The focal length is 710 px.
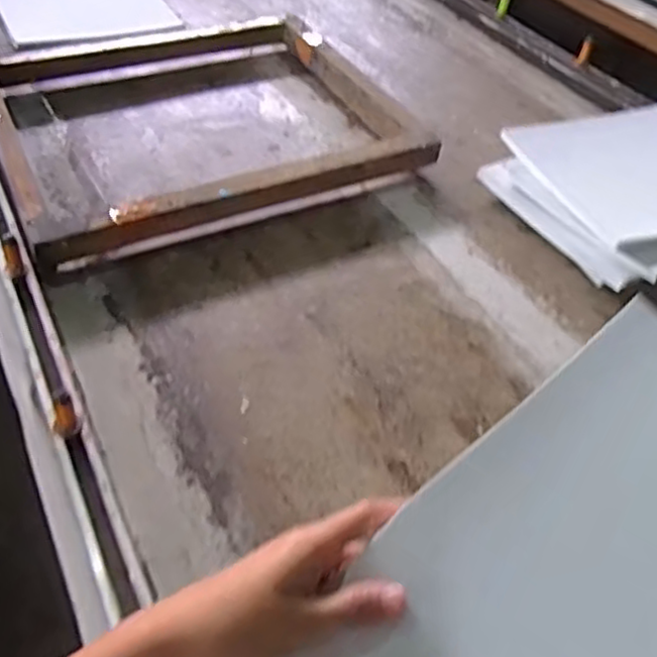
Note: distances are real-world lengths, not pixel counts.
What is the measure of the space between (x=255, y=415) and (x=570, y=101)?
0.738m

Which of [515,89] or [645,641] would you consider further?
[515,89]

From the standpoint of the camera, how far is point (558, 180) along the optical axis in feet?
2.783

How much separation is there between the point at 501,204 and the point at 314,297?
11.46 inches

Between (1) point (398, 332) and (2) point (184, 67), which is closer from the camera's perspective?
(1) point (398, 332)

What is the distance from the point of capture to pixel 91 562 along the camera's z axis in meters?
0.506

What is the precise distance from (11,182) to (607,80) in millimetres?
871

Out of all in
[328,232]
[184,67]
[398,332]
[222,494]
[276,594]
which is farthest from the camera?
[184,67]

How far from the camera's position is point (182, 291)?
713 mm

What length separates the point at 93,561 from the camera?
506 mm

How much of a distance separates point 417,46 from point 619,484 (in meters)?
0.966

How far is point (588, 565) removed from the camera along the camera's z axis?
371 millimetres

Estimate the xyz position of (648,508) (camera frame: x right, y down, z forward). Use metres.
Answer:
(0.153, 0.083, 0.369)

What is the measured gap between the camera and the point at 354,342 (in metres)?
0.701

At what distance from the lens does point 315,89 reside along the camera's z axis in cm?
102.3

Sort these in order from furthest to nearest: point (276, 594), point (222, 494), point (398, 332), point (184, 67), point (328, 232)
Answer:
point (184, 67) → point (328, 232) → point (398, 332) → point (222, 494) → point (276, 594)

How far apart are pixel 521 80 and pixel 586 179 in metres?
0.323

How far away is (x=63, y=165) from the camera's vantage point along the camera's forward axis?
831 millimetres

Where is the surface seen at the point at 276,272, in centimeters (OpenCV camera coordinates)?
(-5.8, -6.3, 75.5)

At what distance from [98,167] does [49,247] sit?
19.0cm

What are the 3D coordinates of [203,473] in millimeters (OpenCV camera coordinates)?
(-103, 113, 591)

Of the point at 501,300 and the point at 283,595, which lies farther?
the point at 501,300

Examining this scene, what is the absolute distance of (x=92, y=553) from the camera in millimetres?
509
